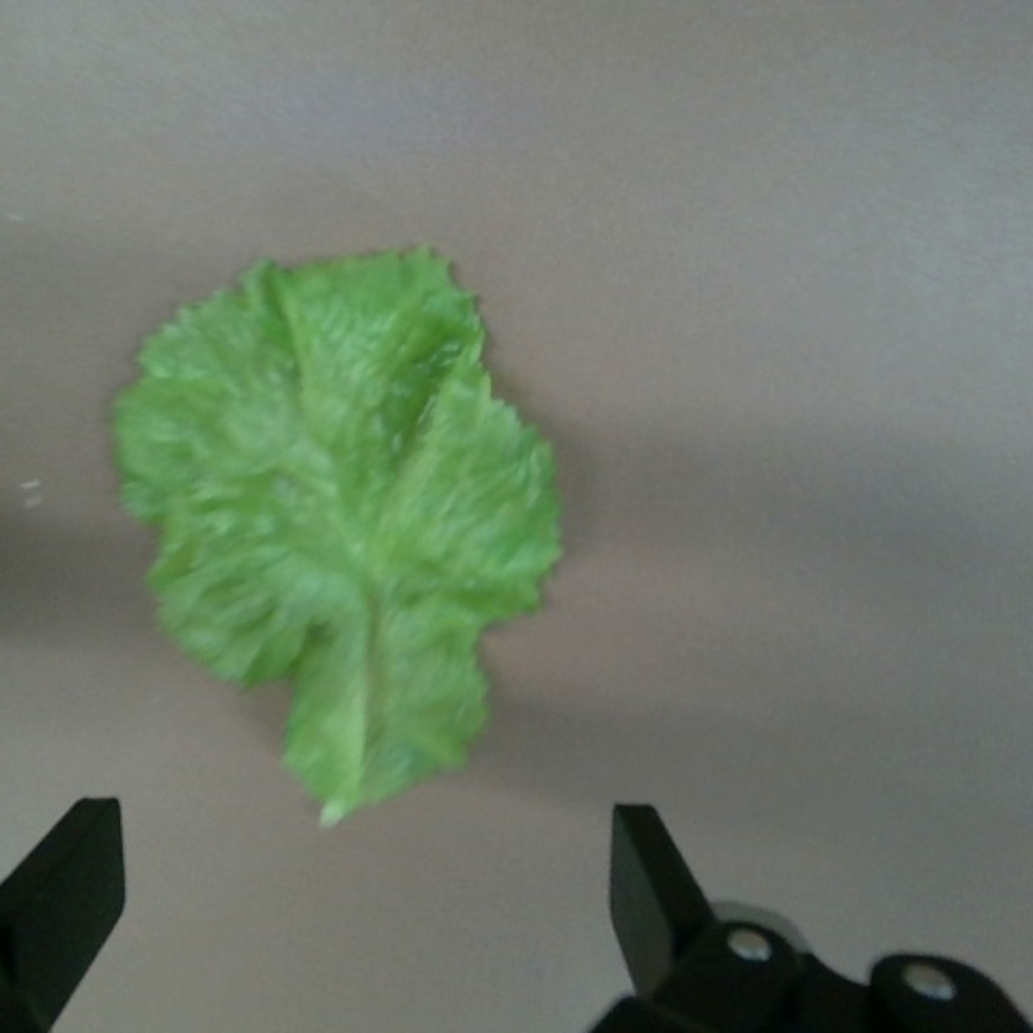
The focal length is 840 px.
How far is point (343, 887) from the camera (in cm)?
28.2
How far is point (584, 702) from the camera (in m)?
0.254
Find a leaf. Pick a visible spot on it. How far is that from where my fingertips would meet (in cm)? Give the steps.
Where the fingertips would meet: at (374, 823), depth ~ 16.4 cm
Leaf: at (326, 463), depth ~ 21.6 cm
Forward = object depth - fingertip depth = 21.6 - 16.4 = 5.2 cm
Right of the fingertips ~ -1.6 cm
Down from the fingertips ~ -7.4 cm
Total distance = sqrt(forward**2 + right**2 + down**2) = sqrt(5.2**2 + (-1.6)**2 + (-7.4)**2) = 9.2 cm
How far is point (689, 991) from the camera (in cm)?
9.5
